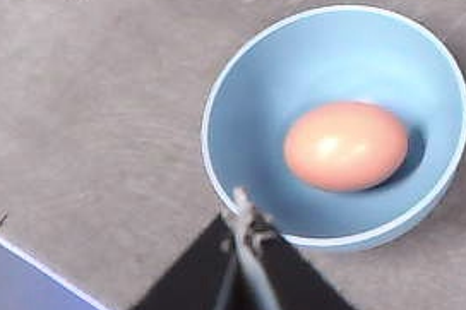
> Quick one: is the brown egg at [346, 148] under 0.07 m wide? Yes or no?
yes
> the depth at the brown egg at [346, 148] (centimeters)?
34.6
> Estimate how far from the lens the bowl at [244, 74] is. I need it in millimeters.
381
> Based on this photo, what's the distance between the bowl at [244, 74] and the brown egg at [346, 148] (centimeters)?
6.7
